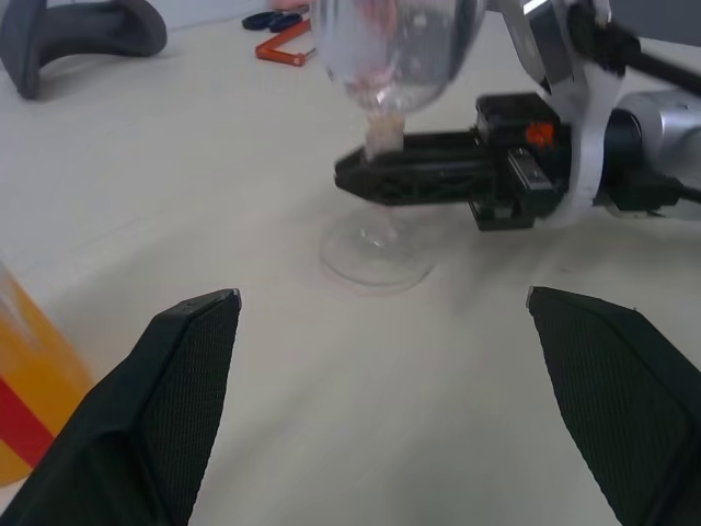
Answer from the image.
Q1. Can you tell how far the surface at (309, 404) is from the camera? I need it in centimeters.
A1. 18.4 cm.

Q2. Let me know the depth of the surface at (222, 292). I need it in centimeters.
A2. 9.8 cm.

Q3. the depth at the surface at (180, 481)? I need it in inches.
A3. 2.7 in.

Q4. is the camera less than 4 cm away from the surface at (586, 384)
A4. No.

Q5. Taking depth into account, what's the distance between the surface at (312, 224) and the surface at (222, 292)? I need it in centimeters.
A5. 17.5 cm.

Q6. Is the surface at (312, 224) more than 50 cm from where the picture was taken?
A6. No.

